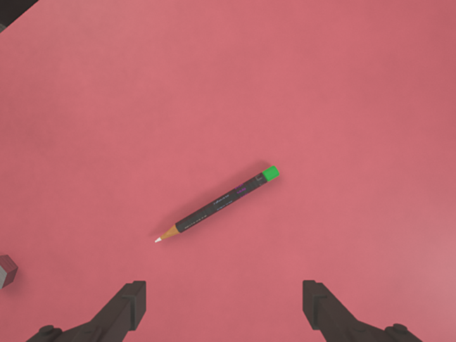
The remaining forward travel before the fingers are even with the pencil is 10cm.
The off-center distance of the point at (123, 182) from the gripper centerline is 9cm left.
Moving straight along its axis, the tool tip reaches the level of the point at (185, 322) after 11cm.
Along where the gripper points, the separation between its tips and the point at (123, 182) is 11cm.
